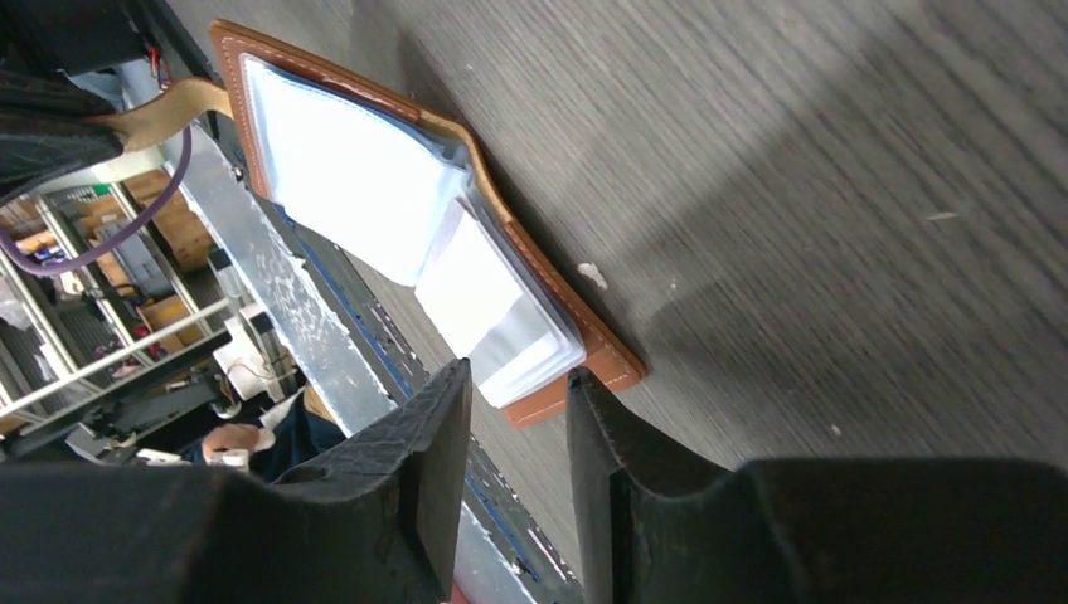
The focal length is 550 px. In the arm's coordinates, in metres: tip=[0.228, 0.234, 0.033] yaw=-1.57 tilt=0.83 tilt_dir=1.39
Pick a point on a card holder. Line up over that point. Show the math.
Card holder: at (610, 361)
Where the gripper would land: (554, 347)
Error right in the image ≈ 0.014 m
Error up in the image ≈ 0.001 m
Image right, in the arm's axes = (cos(yaw), sin(yaw)) = (cos(-1.57), sin(-1.57)) = (0.001, -1.000)
Image up, in the arm's axes = (-sin(yaw), cos(yaw)) = (1.000, 0.001)
Move = error right × image right + error up × image up = 0.014 × (0.001, -1.000) + 0.001 × (1.000, 0.001) = (0.001, -0.014) m
New position = tip + move = (0.228, 0.234) + (0.001, -0.014) = (0.229, 0.220) m
Length of the move = √(0.001² + (-0.014)²) = 0.014 m
Lined up before the move (within 0.02 m)? 0.014 < 0.02, so yes
